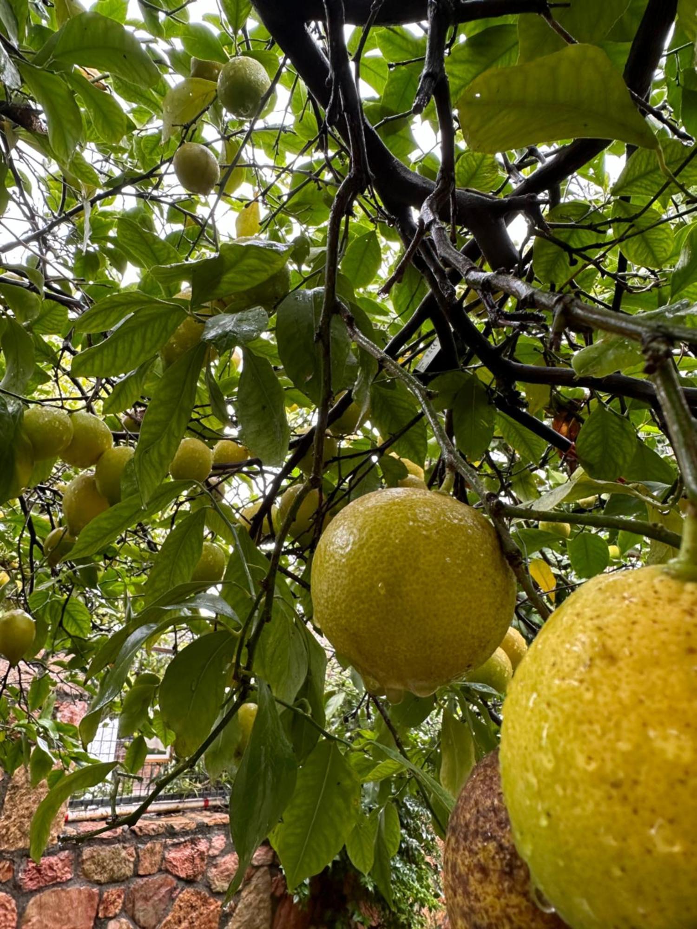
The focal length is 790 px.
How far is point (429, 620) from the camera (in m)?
0.270
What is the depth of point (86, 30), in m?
0.451
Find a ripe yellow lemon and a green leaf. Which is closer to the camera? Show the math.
Ripe yellow lemon: at (411, 588), depth ≈ 27.1 cm
Green leaf: at (259, 784), depth ≈ 32.8 cm
Compare the depths: 27.1 < 32.8
Closer: ripe yellow lemon
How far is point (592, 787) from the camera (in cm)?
18.7
